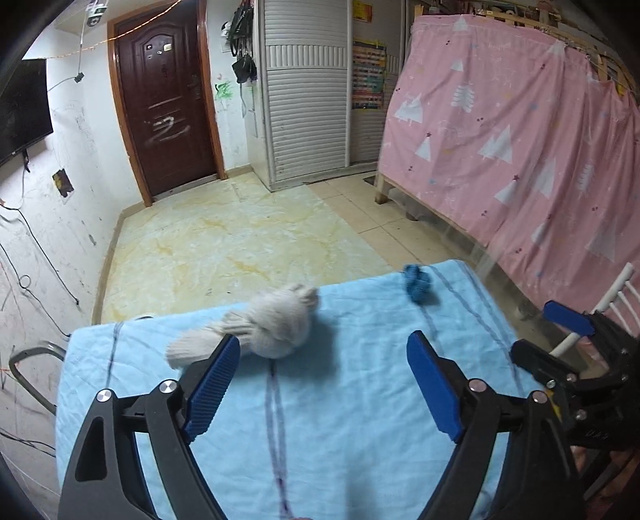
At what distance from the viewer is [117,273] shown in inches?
51.94

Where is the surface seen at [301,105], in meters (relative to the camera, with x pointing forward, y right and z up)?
(1.541, -0.154, 1.263)

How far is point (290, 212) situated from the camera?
1.737 m

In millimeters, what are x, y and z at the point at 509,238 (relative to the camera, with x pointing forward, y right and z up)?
(957, 936, 170)

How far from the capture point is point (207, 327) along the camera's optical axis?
0.219m

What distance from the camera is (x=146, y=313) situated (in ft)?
3.664

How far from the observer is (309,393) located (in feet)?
0.643

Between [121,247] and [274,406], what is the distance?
6.922 feet

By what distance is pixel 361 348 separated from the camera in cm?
22.6

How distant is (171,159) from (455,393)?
8.431 feet

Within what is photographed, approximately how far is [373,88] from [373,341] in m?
2.297

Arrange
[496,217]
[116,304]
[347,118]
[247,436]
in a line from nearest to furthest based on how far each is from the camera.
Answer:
[247,436] → [496,217] → [116,304] → [347,118]

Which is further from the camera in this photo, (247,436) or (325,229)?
(325,229)

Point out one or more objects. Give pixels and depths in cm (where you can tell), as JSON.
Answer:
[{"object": "light blue cloth-covered table", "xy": [360, 400], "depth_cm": 19.1}, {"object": "white chair", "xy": [600, 308]}, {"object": "tiled floor", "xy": [240, 240], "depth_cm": 153.1}, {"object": "louvred wardrobe", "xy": [308, 92], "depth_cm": 148.7}, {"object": "small blue cloth ball", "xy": [418, 285], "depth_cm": 25.2}, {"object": "brown door", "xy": [168, 100], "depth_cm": 147.4}]

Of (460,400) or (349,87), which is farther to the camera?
(349,87)

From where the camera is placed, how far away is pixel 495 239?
1.029 m

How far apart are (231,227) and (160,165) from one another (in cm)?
116.5

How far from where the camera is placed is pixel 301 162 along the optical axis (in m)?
1.901
